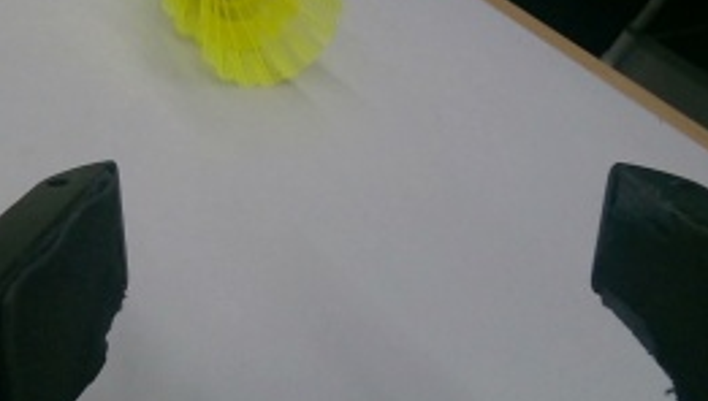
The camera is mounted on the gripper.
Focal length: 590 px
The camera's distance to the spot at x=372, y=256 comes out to 210 mm.
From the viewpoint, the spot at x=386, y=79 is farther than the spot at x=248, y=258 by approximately 114 mm.
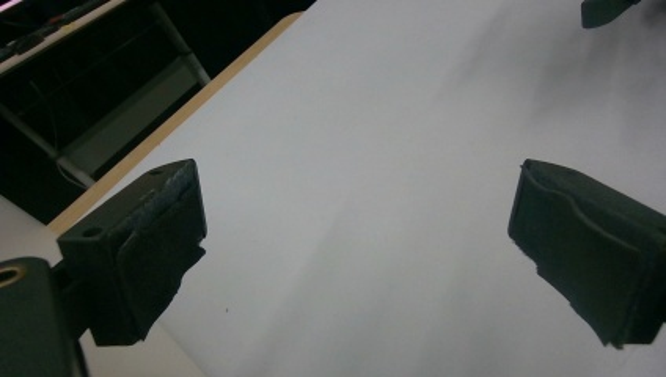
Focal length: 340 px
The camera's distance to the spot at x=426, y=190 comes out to 227 mm.
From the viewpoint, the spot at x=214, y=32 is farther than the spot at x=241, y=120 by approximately 1656 mm.
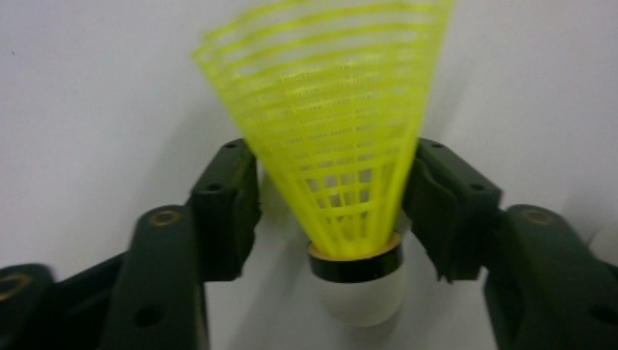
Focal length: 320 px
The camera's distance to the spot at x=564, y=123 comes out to 110 mm.
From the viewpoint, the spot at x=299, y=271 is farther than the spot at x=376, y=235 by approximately 28 mm.
